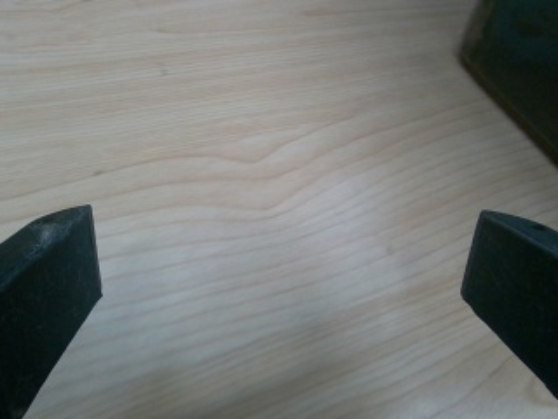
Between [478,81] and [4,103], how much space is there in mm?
245

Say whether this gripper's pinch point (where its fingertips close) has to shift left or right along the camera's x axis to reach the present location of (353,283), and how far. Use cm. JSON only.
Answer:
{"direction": "right", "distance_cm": 2.6}

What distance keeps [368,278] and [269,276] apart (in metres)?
0.037

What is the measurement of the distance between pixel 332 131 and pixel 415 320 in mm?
91

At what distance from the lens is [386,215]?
158mm

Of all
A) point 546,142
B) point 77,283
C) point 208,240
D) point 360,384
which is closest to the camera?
point 77,283

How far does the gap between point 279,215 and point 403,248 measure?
49 millimetres

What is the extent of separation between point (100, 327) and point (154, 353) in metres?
0.020

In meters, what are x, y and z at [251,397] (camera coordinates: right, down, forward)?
(-0.008, 0.057, 0.115)

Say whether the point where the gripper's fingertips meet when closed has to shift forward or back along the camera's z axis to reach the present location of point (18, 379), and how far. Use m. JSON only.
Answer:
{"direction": "back", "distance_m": 0.053}

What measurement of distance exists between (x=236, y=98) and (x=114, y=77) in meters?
0.064

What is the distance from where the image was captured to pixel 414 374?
4.93 inches

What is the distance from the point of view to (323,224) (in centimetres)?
15.2

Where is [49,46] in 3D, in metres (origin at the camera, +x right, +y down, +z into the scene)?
(-0.124, -0.089, 0.193)

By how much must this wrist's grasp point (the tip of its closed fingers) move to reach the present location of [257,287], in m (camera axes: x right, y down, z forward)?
(-0.008, 0.021, 0.022)

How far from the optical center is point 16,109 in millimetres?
166

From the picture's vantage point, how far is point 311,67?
0.207 meters

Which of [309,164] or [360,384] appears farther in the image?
[309,164]

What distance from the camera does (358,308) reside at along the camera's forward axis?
13.6 centimetres

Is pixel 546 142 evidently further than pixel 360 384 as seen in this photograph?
Yes

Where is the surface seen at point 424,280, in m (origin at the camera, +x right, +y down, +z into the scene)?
(0.053, 0.026, 0.145)

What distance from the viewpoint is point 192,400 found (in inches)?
4.40

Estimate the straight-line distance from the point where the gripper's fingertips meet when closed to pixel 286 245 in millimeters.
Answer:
33

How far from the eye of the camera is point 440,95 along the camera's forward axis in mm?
206

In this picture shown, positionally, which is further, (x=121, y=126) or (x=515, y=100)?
(x=515, y=100)

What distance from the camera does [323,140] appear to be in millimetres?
178

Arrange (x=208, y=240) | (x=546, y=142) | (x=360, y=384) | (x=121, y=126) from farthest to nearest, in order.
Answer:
(x=546, y=142) → (x=121, y=126) → (x=208, y=240) → (x=360, y=384)
